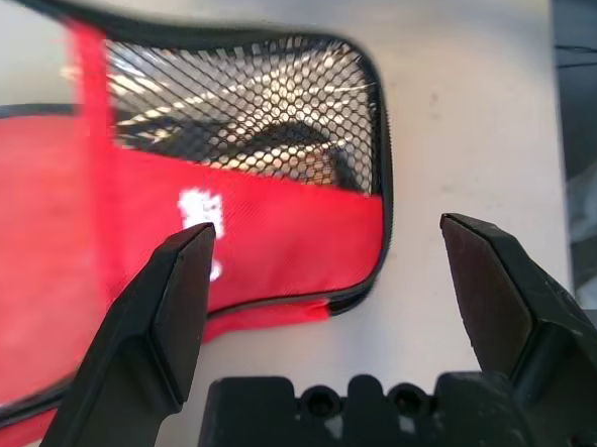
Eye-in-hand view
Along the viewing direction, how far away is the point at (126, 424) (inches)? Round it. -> 3 inches
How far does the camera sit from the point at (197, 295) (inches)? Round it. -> 4 inches
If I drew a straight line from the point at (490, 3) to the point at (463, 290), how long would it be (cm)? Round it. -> 36 centimetres
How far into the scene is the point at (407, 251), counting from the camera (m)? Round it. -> 0.22 metres
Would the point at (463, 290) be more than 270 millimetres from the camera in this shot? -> nope
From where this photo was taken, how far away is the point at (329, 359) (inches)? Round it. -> 7 inches
